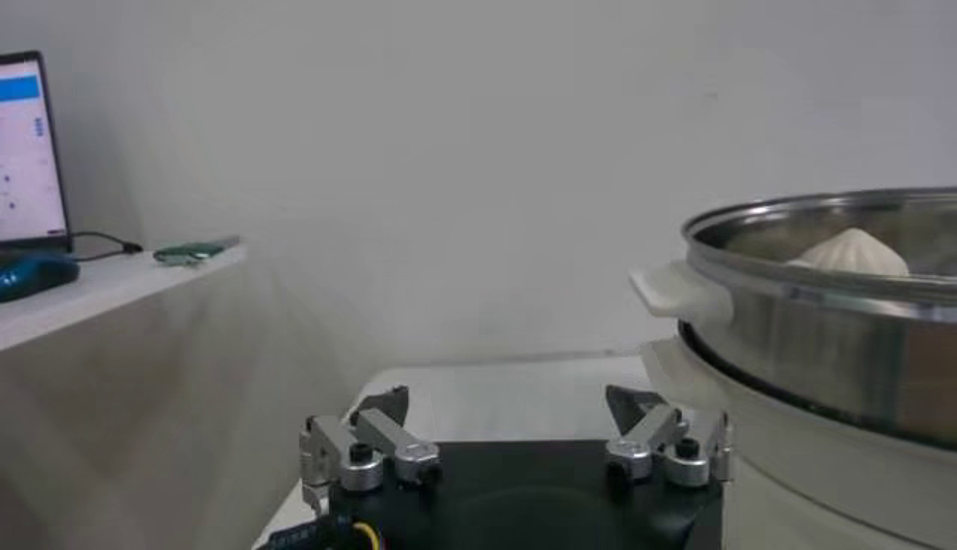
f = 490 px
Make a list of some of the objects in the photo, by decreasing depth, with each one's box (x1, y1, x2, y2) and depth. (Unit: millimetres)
laptop: [0, 51, 72, 253], 648 mm
blue computer mouse: [0, 251, 79, 302], 417 mm
white steamed bun: [788, 227, 909, 276], 366 mm
metal steamer pot: [633, 188, 957, 450], 212 mm

